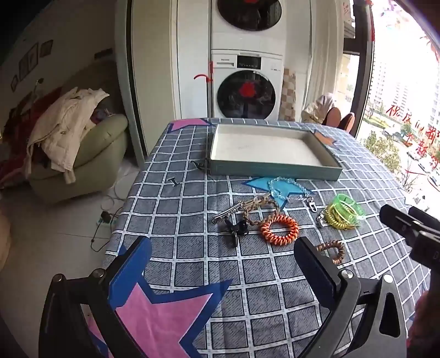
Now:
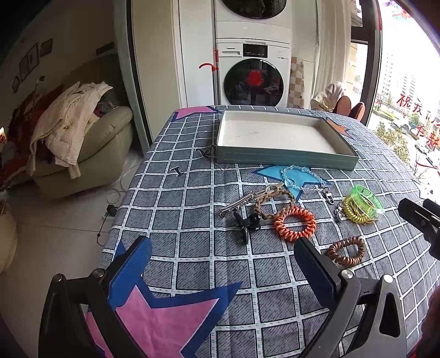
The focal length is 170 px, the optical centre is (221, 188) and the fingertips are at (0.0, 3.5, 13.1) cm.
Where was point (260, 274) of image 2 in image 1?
[248, 272]
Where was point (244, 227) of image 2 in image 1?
[234, 232]
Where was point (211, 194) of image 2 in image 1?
[204, 203]
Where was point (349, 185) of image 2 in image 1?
[332, 195]
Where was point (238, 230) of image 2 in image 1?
[228, 235]
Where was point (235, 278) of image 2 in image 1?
[227, 276]
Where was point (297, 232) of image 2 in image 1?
[281, 237]
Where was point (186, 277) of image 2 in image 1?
[183, 275]
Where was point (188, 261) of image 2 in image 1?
[184, 262]
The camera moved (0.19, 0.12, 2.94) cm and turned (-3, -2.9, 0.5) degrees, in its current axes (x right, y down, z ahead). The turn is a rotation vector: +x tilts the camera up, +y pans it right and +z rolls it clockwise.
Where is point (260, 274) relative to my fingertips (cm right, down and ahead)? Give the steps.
In image 1: (248, 272)
Lens distortion: noticeable, but triangulation still works here
With the camera's turn undone = (248, 272) rotated by (3, 2.9, -0.5) degrees = (257, 262)
Shift in y = 262 − 274 = -12 px
Pixels from centre = 262 − 188 = 74 px
Depth = (focal length × move down − pixels from centre × move ahead) / shift = (170 × 0.12 − 74 × 2.94) / (-12) = (20.4 − 217.56) / (-12) = -197.16 / (-12) = 16.4 cm
Right of the camera ≈ 4.2 cm
Down from the camera ≈ 9.2 cm
Offset = (right, down, depth) − fingertips = (4.2, 9.2, 16.4) − (0.0, 3.5, 13.1) = (4.2, 5.7, 3.3) cm
Is that point where the fingertips would close? no
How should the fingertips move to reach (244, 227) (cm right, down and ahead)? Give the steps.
In image 1: (234, 232)
Lens distortion: small
With the camera's turn undone = (234, 232) rotated by (3, 2.9, -0.5) degrees = (243, 223)
Shift in y = 223 − 227 = -4 px, too small to triangulate
Estimated depth ≈ 18.9 cm
Right of the camera = (x − centre x) × depth / focal length = (244 − 221) × 18.9 / 170 = 2.6 cm
Down from the camera = (y − centre y) × depth / focal length = (227 − 188) × 18.9 / 170 = 4.3 cm
Offset = (right, down, depth) − fingertips = (2.6, 4.3, 18.9) − (0.0, 3.5, 13.1) = (2.6, 0.8, 5.8) cm
Is that point where the fingertips would close? no
